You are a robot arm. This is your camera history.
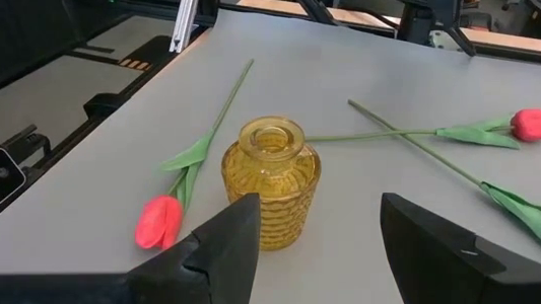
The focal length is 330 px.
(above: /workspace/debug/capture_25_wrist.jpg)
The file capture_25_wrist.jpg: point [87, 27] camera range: 238 cm
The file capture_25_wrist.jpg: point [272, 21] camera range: 60 cm
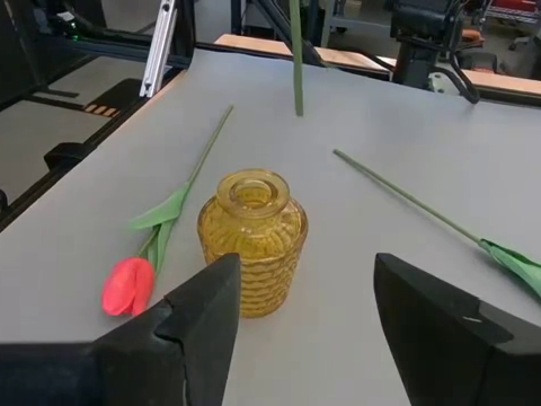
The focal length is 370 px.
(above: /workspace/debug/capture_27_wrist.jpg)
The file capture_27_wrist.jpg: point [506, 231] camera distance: 35 cm
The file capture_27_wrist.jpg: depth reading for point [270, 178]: 23 cm
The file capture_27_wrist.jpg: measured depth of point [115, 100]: 218 cm
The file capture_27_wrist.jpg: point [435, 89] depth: 55 cm
